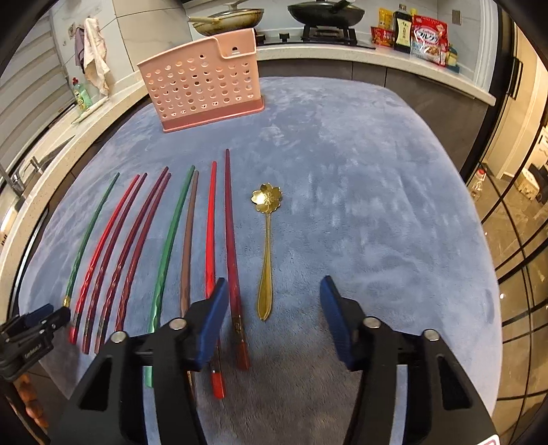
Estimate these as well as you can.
nearest pick (the gold spoon at (x=266, y=246), the surface at (x=312, y=405)):
The surface at (x=312, y=405)
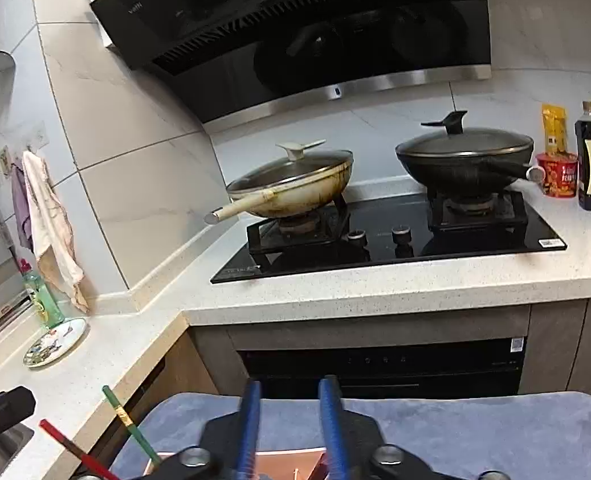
nearest pick (the grey-blue mat at (x=515, y=461), the surface at (x=280, y=255)):
The grey-blue mat at (x=515, y=461)
